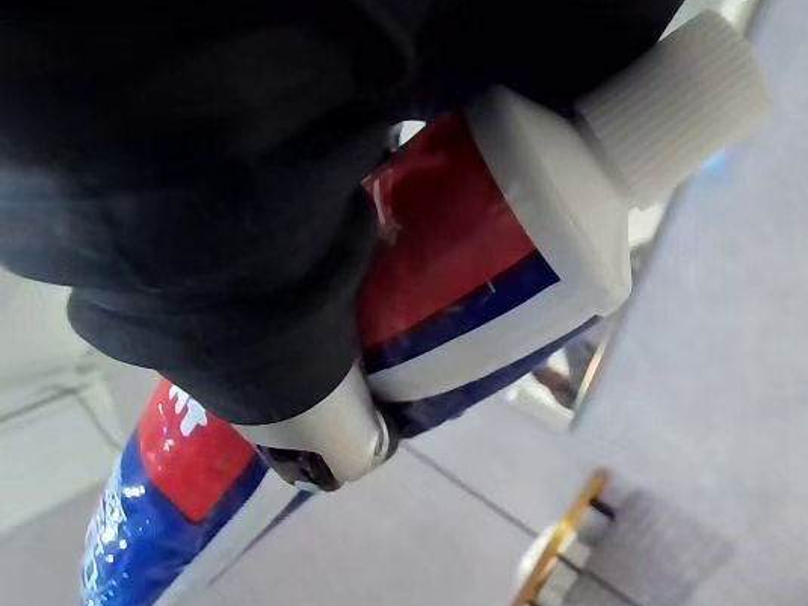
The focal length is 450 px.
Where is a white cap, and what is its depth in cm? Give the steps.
Location: (689, 97)
Edges: (641, 59), (712, 155)
Span in pixels = √((712 − 641)² + (155 − 59)²) = 119 px
True span ≈ 1.9 cm
Distance = focal length × true span ÷ span in pixels = 450 × 1.9 ÷ 119 = 7.2 cm
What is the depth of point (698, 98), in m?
0.070
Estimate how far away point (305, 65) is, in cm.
4.8
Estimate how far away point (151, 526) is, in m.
0.124
